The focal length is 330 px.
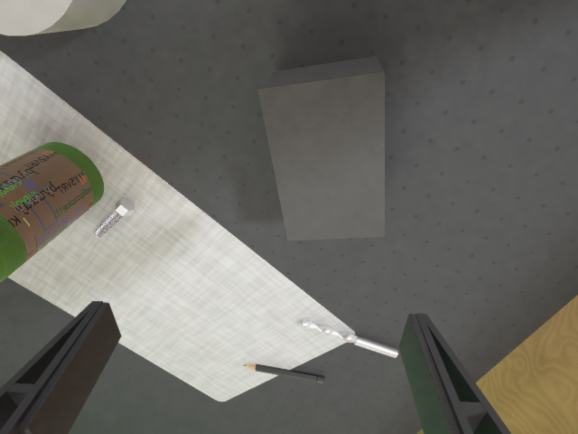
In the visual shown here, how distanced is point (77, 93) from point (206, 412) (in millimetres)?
440

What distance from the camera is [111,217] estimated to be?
0.922ft

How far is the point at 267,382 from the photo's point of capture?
40.7cm

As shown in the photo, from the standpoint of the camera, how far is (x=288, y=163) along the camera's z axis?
0.616 ft

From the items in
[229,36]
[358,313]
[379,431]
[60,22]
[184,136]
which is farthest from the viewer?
[379,431]

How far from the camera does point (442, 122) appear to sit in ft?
0.694

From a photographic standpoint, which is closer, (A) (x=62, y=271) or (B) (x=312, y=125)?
(B) (x=312, y=125)

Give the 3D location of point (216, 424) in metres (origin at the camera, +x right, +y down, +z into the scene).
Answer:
(-0.108, 0.308, 0.490)

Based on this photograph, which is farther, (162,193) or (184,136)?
(162,193)

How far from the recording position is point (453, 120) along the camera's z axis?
21.0cm

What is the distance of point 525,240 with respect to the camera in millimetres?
250

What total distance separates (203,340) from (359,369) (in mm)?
179

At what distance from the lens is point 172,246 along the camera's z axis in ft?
0.993

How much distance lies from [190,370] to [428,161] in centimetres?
37.1

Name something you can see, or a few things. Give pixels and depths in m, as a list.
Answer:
- bolt (116, 216): 0.279 m
- block (328, 147): 0.179 m
- pencil (286, 372): 0.380 m

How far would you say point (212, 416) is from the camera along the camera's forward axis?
47.8 centimetres

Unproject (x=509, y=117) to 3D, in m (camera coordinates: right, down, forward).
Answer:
(0.137, -0.062, 0.204)

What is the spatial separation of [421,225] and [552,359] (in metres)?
0.316
